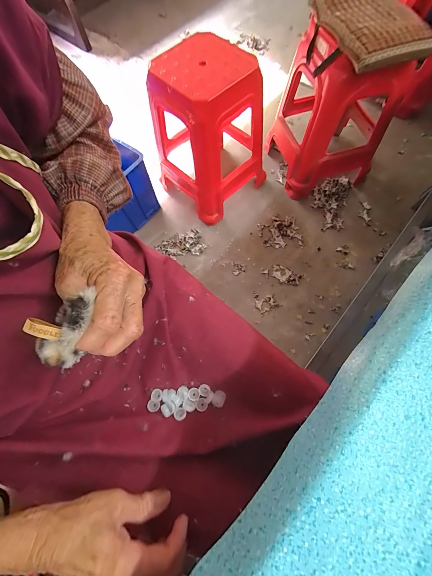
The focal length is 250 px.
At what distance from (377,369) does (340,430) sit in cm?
5.6

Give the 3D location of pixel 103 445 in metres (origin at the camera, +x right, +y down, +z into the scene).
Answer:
(-0.127, 0.178, 0.277)

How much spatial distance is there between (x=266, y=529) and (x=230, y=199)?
1158 mm

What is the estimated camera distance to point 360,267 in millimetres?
1040

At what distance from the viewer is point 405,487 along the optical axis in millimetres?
163

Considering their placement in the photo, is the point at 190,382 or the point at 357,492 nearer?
the point at 357,492

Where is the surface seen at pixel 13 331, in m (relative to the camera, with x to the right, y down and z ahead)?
(-0.173, 0.037, 0.209)

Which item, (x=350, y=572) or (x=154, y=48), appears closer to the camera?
(x=350, y=572)

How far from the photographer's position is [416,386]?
0.602 ft

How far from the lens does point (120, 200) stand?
31.8 centimetres

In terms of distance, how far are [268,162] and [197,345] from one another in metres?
1.238

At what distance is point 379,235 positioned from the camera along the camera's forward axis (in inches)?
42.96

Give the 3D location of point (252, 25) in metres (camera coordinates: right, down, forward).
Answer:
(0.252, -1.812, 1.694)

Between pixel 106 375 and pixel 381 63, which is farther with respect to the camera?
pixel 381 63

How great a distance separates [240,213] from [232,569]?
3.697 feet

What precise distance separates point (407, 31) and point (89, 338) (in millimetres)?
1168

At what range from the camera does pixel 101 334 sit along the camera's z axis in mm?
195

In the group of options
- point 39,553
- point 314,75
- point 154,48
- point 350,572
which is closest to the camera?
point 350,572

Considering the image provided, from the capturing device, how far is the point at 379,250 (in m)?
1.064

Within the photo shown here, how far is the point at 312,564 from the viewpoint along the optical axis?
0.150 m

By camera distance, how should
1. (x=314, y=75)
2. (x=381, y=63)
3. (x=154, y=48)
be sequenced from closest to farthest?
(x=381, y=63) → (x=314, y=75) → (x=154, y=48)

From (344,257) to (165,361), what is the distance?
3.225 feet

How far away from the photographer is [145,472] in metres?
0.284
